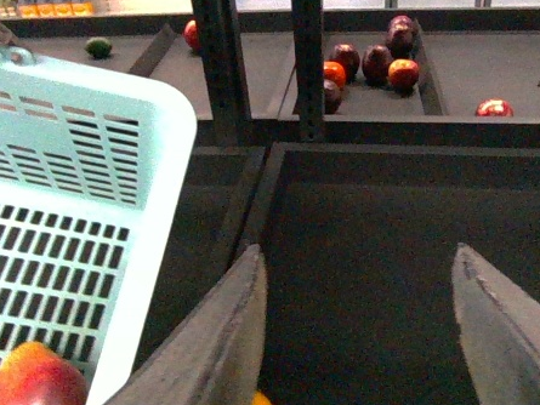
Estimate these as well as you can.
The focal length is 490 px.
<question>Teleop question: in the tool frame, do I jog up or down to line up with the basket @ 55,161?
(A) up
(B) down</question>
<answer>B</answer>
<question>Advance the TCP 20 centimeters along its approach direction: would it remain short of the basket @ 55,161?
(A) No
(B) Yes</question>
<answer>B</answer>
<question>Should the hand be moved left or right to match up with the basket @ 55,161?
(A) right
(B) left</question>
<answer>B</answer>
